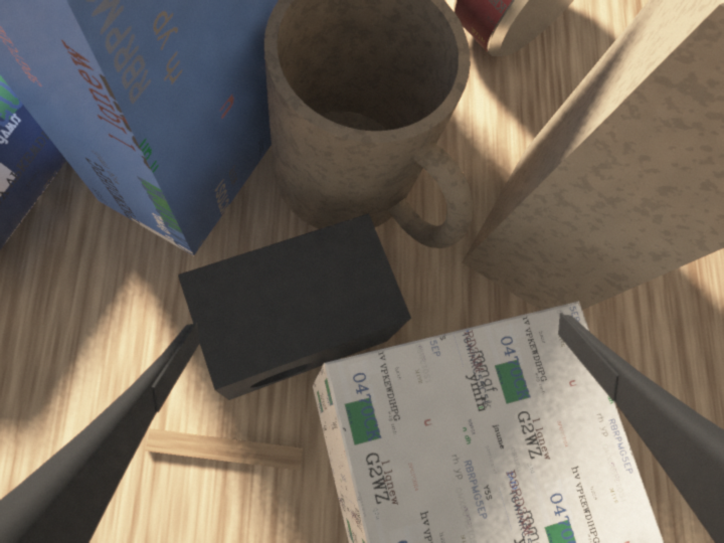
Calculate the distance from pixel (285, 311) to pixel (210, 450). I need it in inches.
3.1 inches

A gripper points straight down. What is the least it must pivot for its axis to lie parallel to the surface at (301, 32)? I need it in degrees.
1 deg

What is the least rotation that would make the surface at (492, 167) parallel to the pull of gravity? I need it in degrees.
90 deg

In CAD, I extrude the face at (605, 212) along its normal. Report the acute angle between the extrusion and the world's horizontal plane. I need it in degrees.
0 deg

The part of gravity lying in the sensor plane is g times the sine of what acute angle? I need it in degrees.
17 deg

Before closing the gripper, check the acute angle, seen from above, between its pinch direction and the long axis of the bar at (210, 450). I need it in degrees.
9 deg

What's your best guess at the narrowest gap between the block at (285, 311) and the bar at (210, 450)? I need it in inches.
0.6 inches

